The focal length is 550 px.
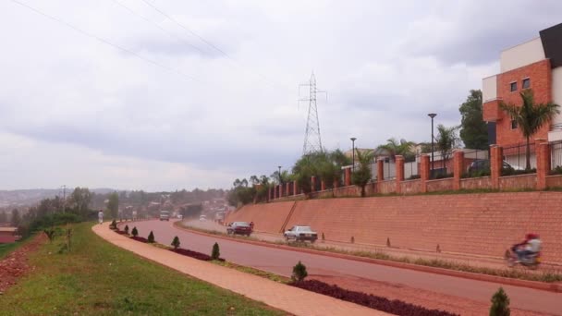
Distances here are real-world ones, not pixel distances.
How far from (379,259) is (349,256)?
7.10 feet

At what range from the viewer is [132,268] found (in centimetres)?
1568

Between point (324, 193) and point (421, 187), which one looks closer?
point (421, 187)

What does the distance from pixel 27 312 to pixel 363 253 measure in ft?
60.8

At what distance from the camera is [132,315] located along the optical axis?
832 centimetres

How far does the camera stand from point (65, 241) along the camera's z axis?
28281 mm

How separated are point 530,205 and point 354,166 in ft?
73.1

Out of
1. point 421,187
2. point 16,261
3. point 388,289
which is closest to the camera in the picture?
point 388,289

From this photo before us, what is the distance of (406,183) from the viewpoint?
37.0 meters

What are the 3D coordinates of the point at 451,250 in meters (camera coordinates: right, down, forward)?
(8.66, 4.72, 28.09)

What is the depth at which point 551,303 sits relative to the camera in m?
13.0

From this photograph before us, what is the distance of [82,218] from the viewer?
2992 inches

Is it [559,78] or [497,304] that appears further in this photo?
[559,78]

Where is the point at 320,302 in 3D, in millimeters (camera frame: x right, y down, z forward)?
(813, 2994, 11453)

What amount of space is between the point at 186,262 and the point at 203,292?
30.0ft

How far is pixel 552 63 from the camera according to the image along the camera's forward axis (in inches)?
1635

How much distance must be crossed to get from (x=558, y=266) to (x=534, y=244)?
2.09 meters

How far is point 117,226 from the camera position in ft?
197

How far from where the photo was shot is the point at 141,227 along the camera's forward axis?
6138cm

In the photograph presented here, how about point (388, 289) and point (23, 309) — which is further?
point (388, 289)

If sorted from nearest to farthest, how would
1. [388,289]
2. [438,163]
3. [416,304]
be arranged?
[416,304], [388,289], [438,163]

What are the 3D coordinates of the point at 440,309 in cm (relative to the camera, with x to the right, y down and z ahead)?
(323, 308, 1123)

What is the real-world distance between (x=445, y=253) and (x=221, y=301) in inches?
798
